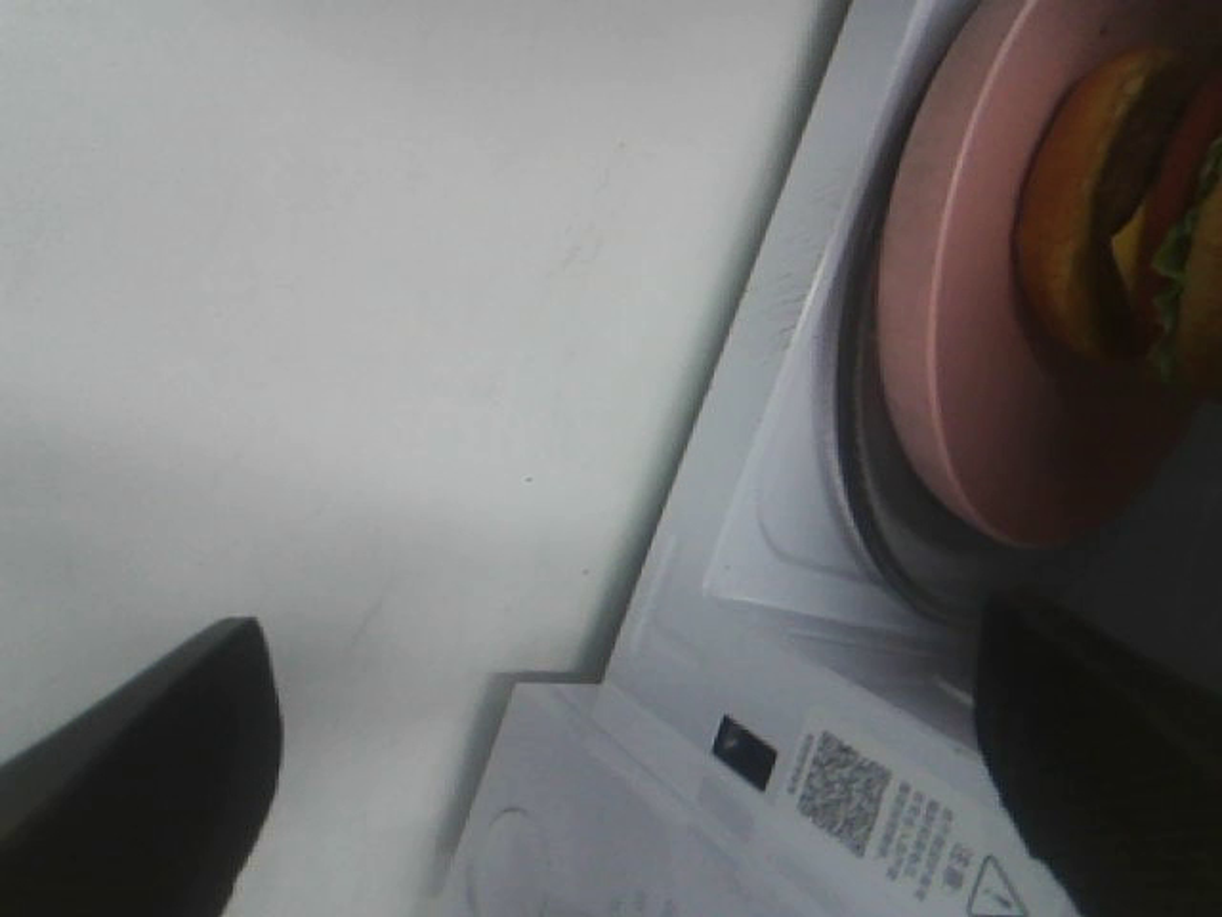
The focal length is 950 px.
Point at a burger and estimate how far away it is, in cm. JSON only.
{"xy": [1117, 234], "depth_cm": 29.3}
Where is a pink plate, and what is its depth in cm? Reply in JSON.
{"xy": [1033, 440], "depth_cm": 33.9}
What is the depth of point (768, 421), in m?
0.28
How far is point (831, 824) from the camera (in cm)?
20.9
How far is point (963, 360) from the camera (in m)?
0.32
